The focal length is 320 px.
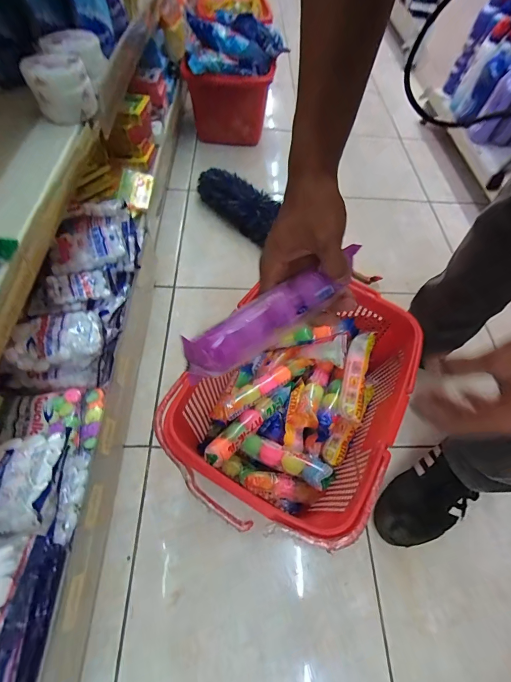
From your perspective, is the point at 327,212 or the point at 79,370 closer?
the point at 327,212

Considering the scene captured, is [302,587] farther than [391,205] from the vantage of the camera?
No

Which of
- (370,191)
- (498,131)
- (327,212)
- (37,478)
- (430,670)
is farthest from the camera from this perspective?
(370,191)

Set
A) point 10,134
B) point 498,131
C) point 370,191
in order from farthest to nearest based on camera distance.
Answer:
1. point 370,191
2. point 498,131
3. point 10,134

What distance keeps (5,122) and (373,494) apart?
80.8cm

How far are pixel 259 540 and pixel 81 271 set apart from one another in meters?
0.56

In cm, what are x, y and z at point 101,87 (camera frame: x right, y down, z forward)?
(-25.3, -41.6, 52.4)

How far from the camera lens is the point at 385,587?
0.52 metres

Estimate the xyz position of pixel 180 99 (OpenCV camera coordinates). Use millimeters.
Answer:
(-256, -820, 1082)

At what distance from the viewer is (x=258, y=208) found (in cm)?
86.6

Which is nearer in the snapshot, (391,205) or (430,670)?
(430,670)

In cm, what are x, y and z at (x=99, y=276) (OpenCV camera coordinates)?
(-27.6, -11.4, 56.2)

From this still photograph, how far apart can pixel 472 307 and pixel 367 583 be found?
0.49 m

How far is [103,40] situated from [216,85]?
49.5cm

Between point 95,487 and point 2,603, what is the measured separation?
0.536 feet

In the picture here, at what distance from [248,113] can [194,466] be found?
1.11 metres

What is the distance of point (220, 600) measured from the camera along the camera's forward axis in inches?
19.94

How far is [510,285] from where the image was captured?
1.703 feet

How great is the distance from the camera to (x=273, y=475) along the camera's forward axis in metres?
0.53

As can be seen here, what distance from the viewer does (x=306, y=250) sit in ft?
0.96

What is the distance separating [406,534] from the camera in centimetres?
53.1

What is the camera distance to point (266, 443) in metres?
0.55

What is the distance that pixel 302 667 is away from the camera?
470 mm
